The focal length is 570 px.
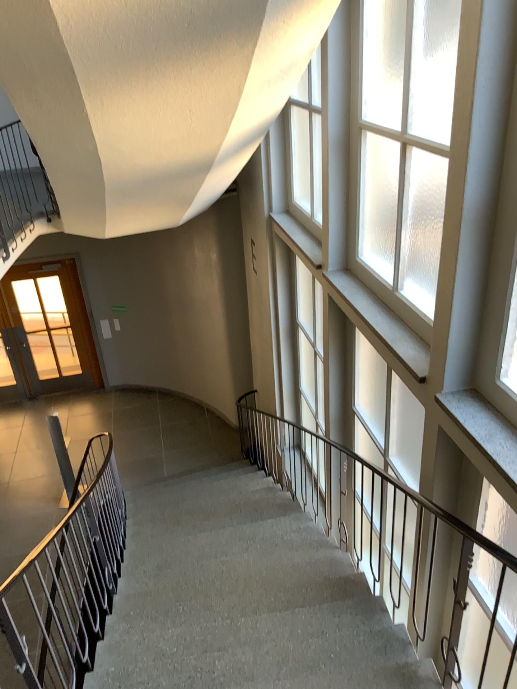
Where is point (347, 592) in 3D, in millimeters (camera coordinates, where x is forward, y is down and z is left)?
(3521, 1564, -552)

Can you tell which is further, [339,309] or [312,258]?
[312,258]

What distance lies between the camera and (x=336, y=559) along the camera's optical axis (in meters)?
4.05

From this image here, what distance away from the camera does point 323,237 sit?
445 cm

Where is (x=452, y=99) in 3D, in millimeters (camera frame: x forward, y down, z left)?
(2172, -898, -737)

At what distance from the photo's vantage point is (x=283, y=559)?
410cm

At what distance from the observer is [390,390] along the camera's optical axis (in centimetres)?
371

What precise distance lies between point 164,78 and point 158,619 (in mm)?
2905

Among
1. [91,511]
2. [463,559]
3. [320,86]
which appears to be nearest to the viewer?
[463,559]

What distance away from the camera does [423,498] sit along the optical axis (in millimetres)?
2902

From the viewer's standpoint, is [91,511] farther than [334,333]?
No

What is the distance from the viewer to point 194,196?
4785mm

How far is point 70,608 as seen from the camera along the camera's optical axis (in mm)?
2689

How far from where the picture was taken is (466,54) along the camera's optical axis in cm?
207

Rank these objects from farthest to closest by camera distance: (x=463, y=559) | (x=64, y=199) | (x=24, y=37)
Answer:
1. (x=64, y=199)
2. (x=463, y=559)
3. (x=24, y=37)

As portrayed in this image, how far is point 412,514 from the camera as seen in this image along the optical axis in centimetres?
319

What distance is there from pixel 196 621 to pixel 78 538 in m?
0.82

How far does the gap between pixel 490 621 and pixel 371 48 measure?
9.76 feet

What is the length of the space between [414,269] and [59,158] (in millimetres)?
2304

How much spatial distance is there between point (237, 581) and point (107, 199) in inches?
116

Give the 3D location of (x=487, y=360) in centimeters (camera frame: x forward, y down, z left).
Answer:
(249, 10, -100)

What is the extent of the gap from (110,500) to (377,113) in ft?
10.6

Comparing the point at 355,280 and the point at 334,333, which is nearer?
the point at 355,280
